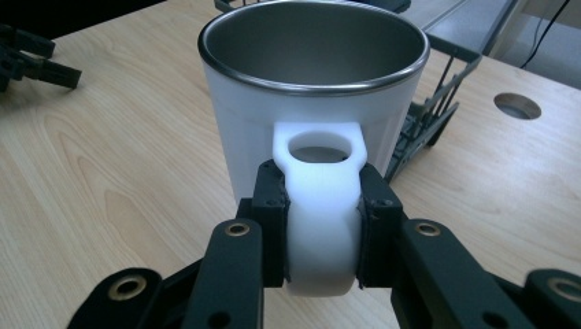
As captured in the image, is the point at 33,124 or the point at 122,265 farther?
the point at 33,124

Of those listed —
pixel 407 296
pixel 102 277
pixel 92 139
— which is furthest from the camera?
pixel 92 139

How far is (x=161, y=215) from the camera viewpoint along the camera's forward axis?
0.827ft

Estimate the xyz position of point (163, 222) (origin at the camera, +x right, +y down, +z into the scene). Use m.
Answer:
(-0.105, 0.049, 0.248)

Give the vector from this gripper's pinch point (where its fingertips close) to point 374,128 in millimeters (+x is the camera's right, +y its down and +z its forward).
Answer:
(20, -19, -11)

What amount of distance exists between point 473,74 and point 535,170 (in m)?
0.16

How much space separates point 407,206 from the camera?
0.26m

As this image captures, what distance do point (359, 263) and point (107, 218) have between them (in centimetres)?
24.4

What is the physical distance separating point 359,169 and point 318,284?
3.4 centimetres

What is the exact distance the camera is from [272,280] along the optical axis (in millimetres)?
80

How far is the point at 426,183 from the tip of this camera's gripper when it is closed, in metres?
0.20

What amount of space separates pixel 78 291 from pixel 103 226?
0.168ft

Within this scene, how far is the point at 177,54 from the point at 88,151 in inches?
7.38

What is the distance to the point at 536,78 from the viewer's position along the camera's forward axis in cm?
38.0

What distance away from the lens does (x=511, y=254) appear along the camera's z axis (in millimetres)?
231

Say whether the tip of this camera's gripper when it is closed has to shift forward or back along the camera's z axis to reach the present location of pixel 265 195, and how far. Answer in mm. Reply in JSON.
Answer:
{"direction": "back", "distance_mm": 34}

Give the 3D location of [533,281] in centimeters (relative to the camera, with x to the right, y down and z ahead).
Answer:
(4.8, 2.3, 5.8)

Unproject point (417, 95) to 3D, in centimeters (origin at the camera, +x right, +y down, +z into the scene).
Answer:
(15.3, -8.3, 35.6)

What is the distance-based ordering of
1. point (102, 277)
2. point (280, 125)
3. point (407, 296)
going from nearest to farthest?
1. point (407, 296)
2. point (280, 125)
3. point (102, 277)

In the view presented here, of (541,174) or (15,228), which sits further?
(541,174)

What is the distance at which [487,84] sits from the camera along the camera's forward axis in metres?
0.37

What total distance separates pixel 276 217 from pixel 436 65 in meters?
0.41

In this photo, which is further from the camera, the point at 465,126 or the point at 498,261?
the point at 465,126

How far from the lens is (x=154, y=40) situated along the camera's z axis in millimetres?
438

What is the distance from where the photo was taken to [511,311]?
0.05 metres

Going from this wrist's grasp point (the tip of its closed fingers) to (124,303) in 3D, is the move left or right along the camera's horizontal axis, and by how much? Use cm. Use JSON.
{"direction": "left", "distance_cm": 3.9}

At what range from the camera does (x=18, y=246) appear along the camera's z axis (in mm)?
234
